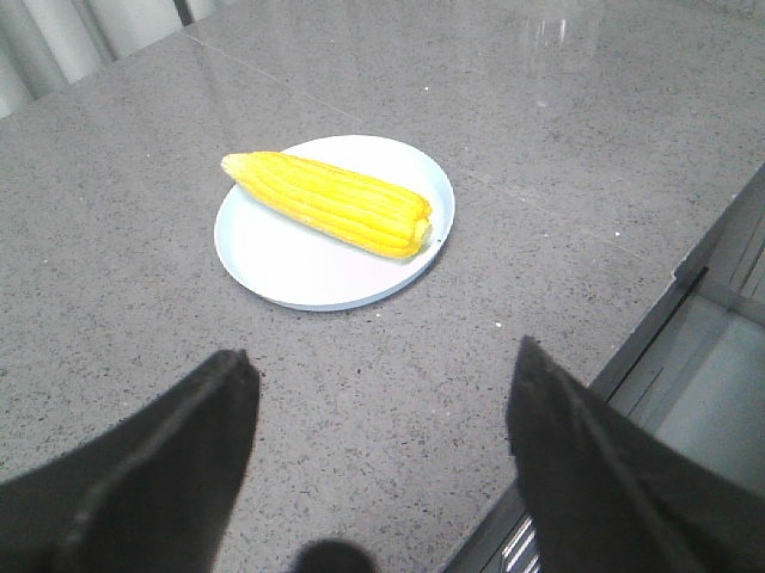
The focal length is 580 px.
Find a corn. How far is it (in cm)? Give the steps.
Pixel: (365, 211)
Opposite edges: (314, 229), (335, 166)
Size in the image = sqrt((335 - 314)**2 + (229 - 166)**2) = 66 px
Actual size ~ 4.9 cm
Distance from the camera = focal length * actual size / size in the image = 580 * 4.9 / 66 = 43.1 cm
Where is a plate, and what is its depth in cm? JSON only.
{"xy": [293, 265], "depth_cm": 43.1}
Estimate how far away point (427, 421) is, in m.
0.34
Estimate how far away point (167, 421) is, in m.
0.09
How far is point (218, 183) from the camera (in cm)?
51.5
